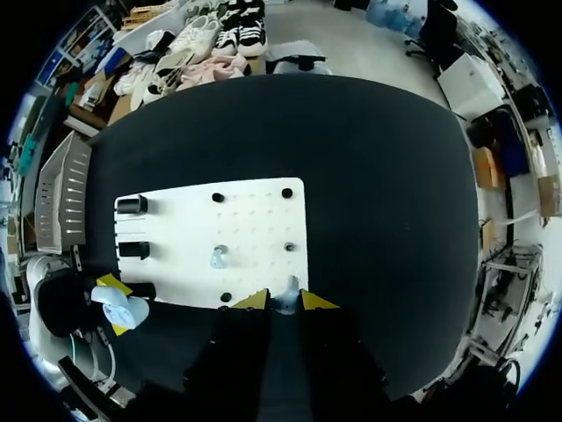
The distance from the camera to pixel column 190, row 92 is 0.221 meters.
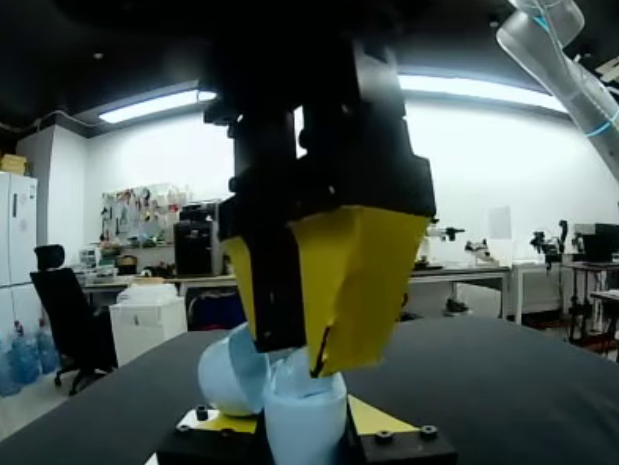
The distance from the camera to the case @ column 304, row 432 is 0.076 meters.
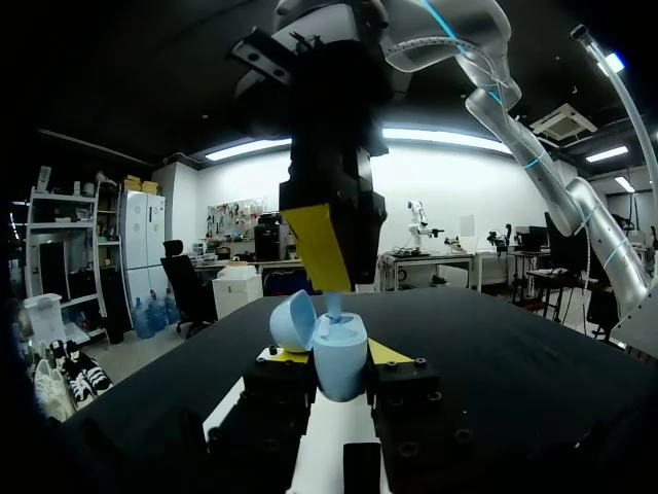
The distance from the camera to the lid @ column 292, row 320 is 0.094 meters.
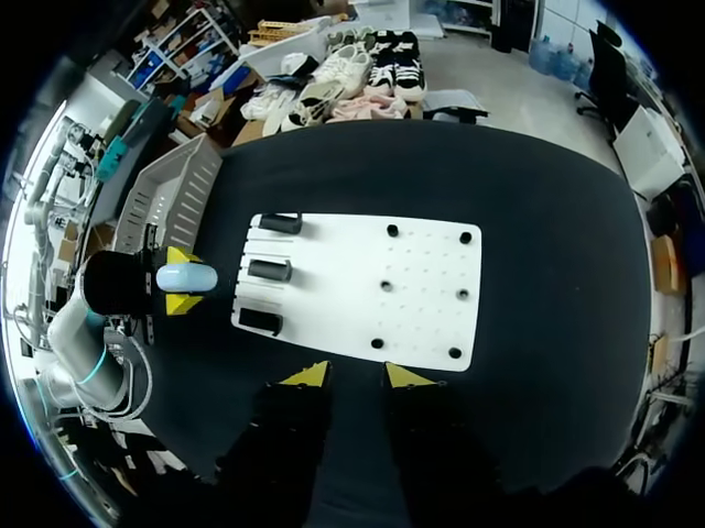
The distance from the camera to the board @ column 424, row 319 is 0.228 meters.
